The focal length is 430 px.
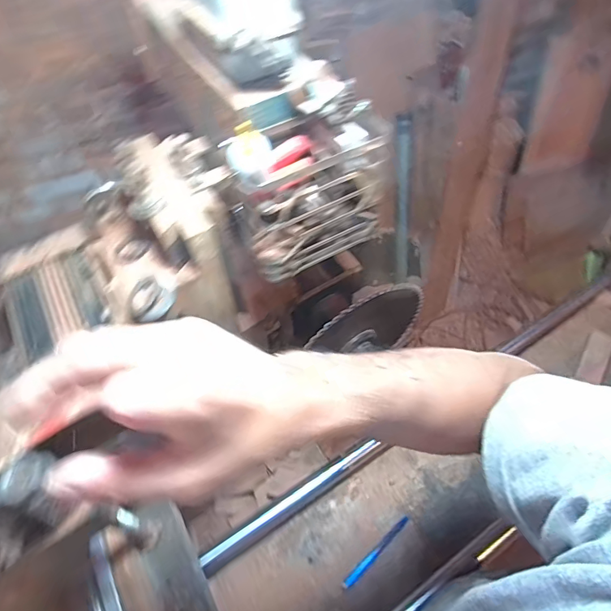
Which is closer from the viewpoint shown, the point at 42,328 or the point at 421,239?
the point at 42,328

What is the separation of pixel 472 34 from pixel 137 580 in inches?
56.29

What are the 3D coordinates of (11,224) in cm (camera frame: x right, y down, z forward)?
(-82.9, -23.4, 119.2)

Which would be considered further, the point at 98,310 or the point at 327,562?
the point at 327,562

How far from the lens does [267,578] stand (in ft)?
2.263

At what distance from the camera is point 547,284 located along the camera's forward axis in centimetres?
172.2

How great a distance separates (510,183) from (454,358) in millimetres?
1503

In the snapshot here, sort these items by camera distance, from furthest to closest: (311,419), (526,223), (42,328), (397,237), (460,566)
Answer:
1. (526,223)
2. (397,237)
3. (460,566)
4. (42,328)
5. (311,419)

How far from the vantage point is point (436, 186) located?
137.5 centimetres

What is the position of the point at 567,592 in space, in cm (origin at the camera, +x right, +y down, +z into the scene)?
(13.3, 14.3, 23.9)

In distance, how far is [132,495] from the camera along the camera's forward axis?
21.8 centimetres

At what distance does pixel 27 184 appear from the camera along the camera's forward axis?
111.5 centimetres

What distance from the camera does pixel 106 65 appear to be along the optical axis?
96.7 centimetres

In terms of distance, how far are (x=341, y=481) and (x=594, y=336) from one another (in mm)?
563

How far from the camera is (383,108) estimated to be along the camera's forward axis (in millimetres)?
1262

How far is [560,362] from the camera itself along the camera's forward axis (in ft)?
2.770

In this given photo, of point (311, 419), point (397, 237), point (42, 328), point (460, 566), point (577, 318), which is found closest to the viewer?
point (311, 419)

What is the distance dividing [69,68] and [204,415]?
1.087 metres

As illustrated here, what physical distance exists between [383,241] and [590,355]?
0.797 m

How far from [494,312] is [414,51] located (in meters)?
1.082

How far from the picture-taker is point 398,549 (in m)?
0.706

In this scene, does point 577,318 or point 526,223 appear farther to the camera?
point 526,223

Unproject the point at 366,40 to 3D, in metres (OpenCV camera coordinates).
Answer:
(0.172, -0.742, 1.138)
